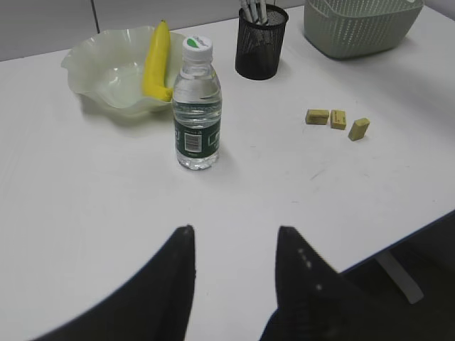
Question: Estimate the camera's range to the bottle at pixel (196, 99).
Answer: About 38.5 cm

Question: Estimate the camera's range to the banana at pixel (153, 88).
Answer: About 51.7 cm

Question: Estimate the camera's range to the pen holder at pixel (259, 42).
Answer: About 56.9 cm

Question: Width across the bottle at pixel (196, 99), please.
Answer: About 5.5 cm

